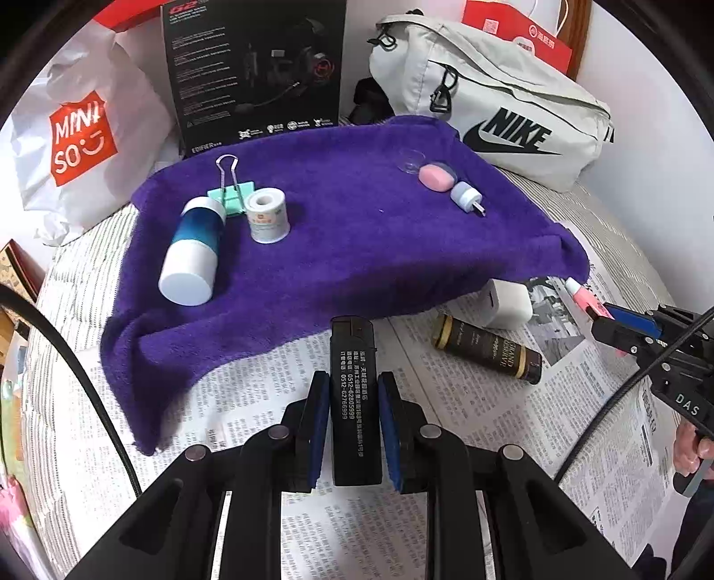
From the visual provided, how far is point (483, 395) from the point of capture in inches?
5.69

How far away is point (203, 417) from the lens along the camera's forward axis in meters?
0.129

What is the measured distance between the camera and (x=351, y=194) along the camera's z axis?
0.747 ft

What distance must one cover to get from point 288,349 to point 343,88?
42.0cm

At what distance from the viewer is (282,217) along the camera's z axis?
0.596 feet

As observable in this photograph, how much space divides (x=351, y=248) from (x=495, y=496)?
0.172 metres

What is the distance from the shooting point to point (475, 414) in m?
0.138

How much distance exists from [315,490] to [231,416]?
2.33 inches

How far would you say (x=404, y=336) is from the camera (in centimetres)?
16.3

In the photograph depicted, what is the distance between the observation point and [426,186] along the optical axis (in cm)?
24.2

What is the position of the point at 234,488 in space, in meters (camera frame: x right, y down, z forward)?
(-0.029, 0.044, 0.052)

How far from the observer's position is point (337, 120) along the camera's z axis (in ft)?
1.016

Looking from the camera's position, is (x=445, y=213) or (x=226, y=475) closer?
(x=226, y=475)

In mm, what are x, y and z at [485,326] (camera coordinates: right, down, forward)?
(88, 11, 166)

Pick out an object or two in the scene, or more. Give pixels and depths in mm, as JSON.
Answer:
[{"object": "newspaper", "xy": [250, 402], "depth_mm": 136}, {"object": "black lighter", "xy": [355, 393], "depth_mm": 115}]

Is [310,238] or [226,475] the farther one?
[310,238]

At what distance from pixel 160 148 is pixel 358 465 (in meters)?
0.372

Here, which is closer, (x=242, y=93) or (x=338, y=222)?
(x=338, y=222)
